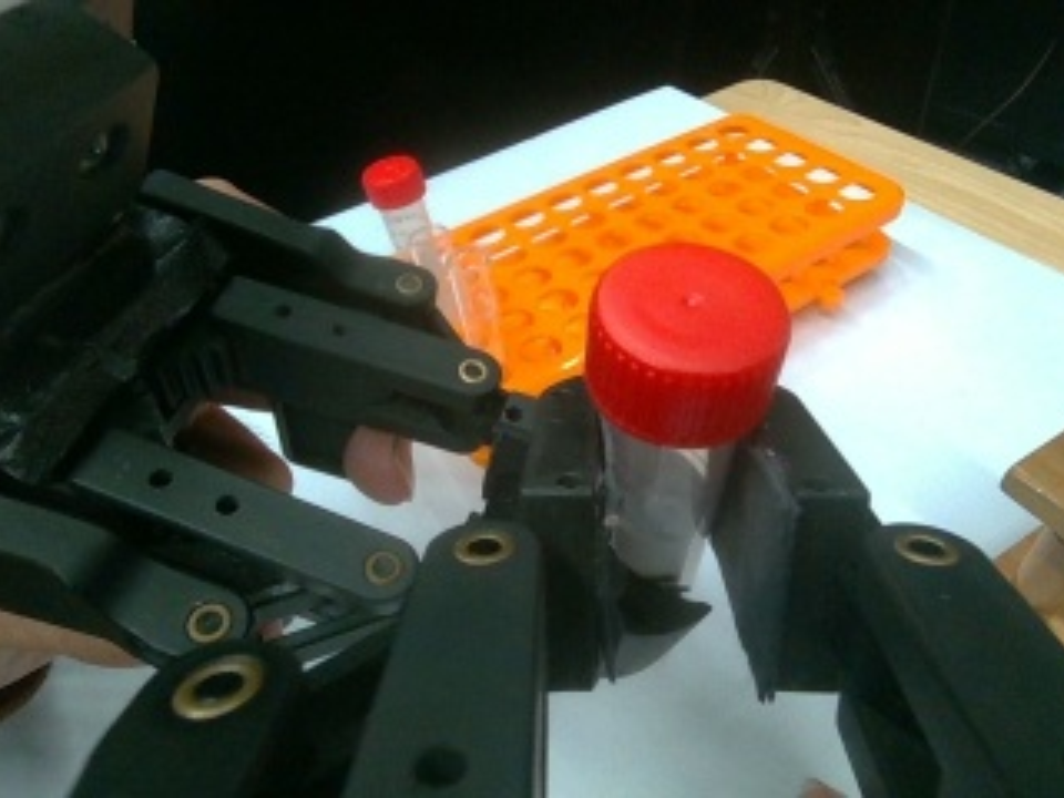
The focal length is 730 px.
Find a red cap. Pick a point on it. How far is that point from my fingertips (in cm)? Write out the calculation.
Where the fingertips would meet: at (647, 440), depth: about 11.2 cm
Red cap: at (686, 324), depth: about 6.3 cm
Forward = object depth - fingertip depth = 6.3 - 11.2 = -4.9 cm
Right of the fingertips: about 0.0 cm
Down from the fingertips: about -1.3 cm
Distance = sqrt(forward^2 + right^2 + down^2) = sqrt((-4.9)^2 + 0.0^2 + (-1.3)^2) = 5.1 cm
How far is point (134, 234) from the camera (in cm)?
12.4
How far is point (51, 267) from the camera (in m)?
0.112
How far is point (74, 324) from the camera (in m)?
0.111
